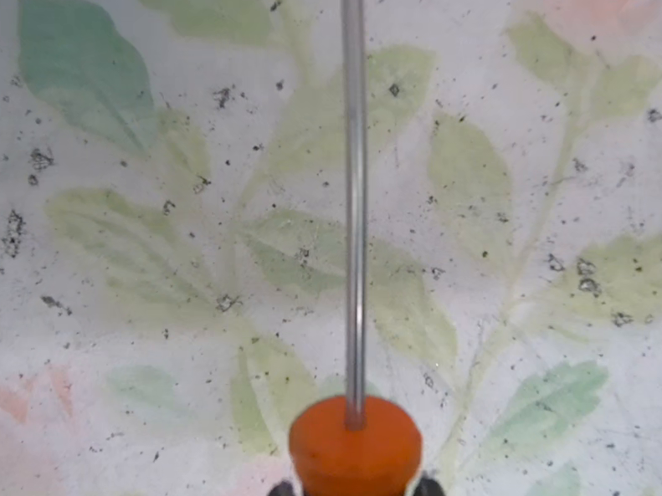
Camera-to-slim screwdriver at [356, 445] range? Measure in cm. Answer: 8.2
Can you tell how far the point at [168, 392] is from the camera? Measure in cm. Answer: 17.6
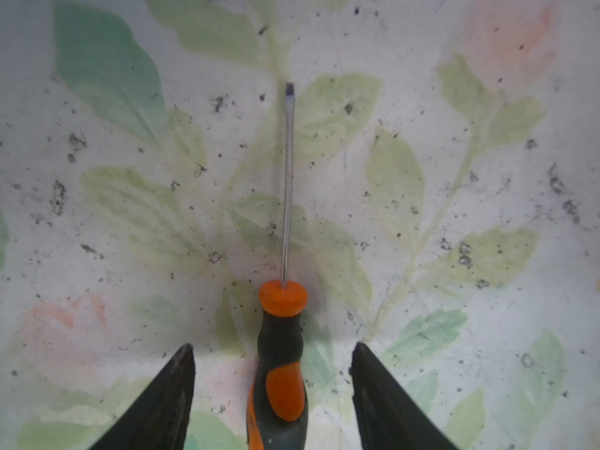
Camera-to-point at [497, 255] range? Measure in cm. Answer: 13.1
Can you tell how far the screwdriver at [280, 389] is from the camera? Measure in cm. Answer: 9.9
